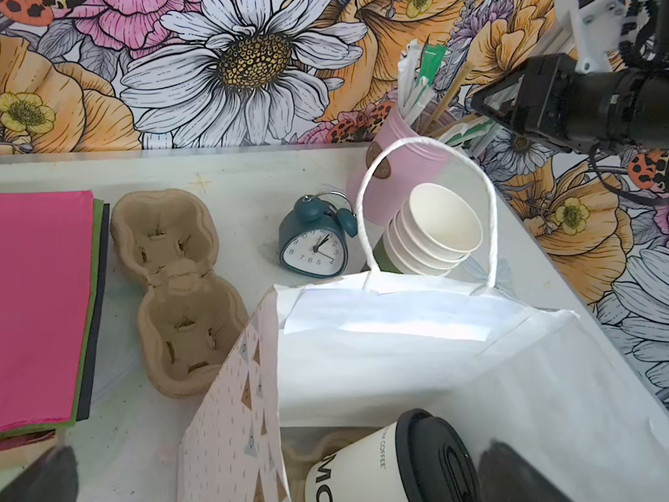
Prompt: what is distance of point (x=98, y=264) to the camera
No need to be exact.
Response: 36 cm

Prompt: Less than 100 cm from the camera: is that where point (x=584, y=151) is? Return a boolean.
Response: True

Prompt: How far back from the lens is point (x=10, y=30)? No need to be exact.
Response: 37 cm

Prompt: Based on this photo, what's the distance between point (x=584, y=151) and point (x=410, y=60)? No need to be exact.
Response: 21 cm

Prompt: Can you tell how far point (x=410, y=60) is from the camera? No need to be exact.
Response: 52 cm

Prompt: Need depth of point (x=242, y=393) from the camera. No need to be exact.
Response: 21 cm

Prompt: Can you tell how far point (x=312, y=246) is from the camera? No need to be exact.
Response: 51 cm

